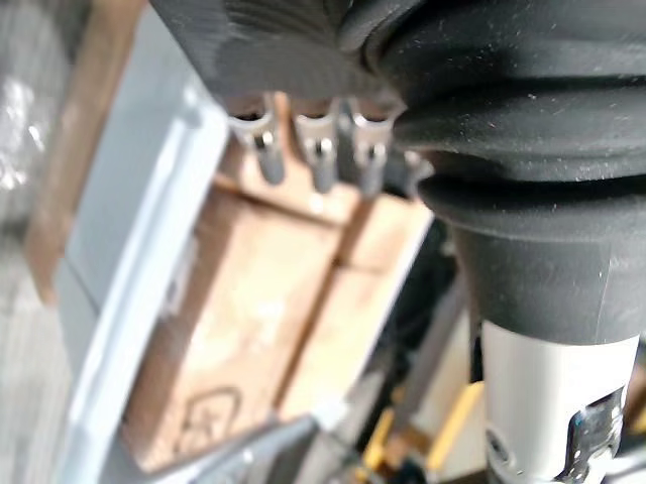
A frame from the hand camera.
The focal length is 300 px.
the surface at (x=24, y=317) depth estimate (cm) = 58.7
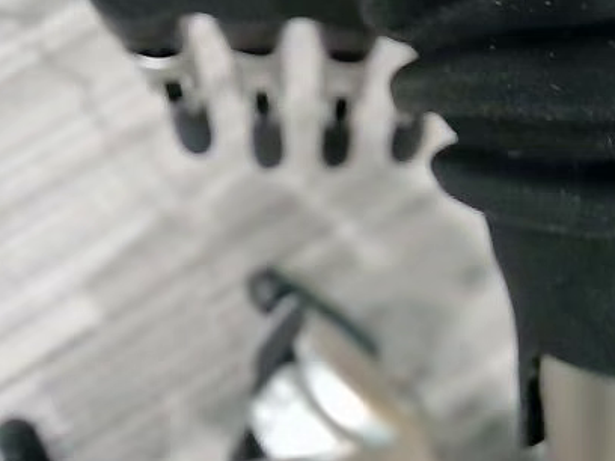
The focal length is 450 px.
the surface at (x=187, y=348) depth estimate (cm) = 56.6
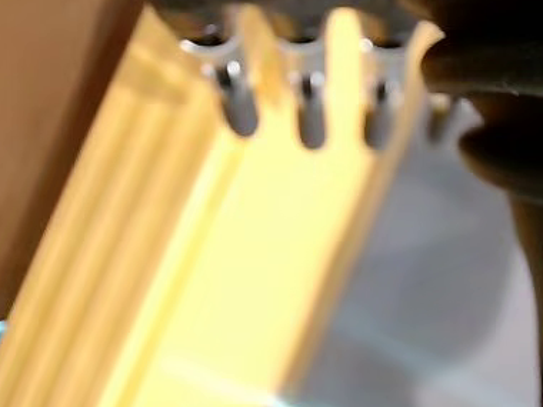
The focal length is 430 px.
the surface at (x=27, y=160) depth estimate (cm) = 39.2
